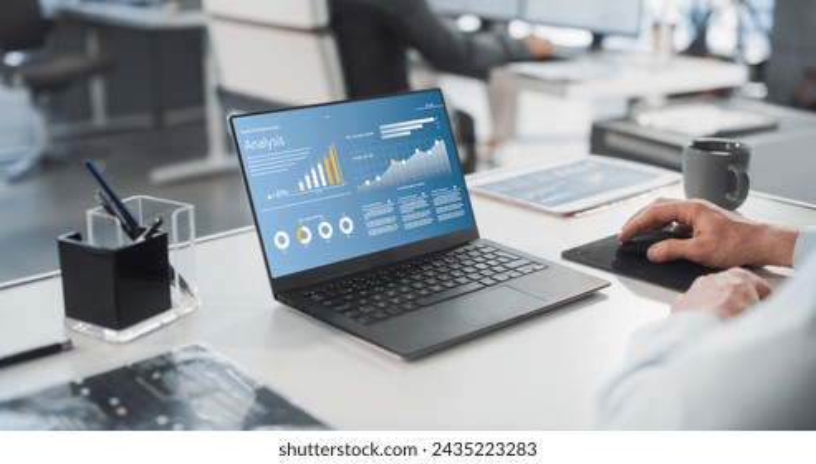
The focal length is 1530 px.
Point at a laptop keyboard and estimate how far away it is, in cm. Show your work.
Position in the image: (421, 282)
Edge pixels: (303, 295), (545, 265)
Size in pixels = √((545 − 303)² + (295 − 265)²) = 244 px
Actual size ≈ 24.0 cm
Depth = focal length × actual size / size in pixels = 1530 × 24.0 / 244 = 150.5 cm
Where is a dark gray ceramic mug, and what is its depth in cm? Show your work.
Position in the image: (717, 171)
Edge pixels: (686, 145), (747, 196)
Size in pixels = √((747 − 686)² + (196 − 145)²) = 80 px
Actual size ≈ 9.2 cm
Depth = focal length × actual size / size in pixels = 1530 × 9.2 / 80 = 175.9 cm
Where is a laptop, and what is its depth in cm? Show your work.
Position in the image: (386, 226)
Edge pixels: (230, 120), (522, 319)
Size in pixels = √((522 − 230)² + (319 − 120)²) = 353 px
Actual size ≈ 35.0 cm
Depth = focal length × actual size / size in pixels = 1530 × 35.0 / 353 = 151.7 cm
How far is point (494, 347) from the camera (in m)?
1.403
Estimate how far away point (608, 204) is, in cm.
182.9
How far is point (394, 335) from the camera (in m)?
1.394
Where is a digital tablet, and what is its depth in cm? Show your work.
Position in the image: (573, 183)
Edge pixels: (472, 189), (681, 176)
Size in pixels = √((681 − 472)² + (189 − 176)²) = 209 px
Actual size ≈ 26.1 cm
Depth = focal length × actual size / size in pixels = 1530 × 26.1 / 209 = 191.1 cm
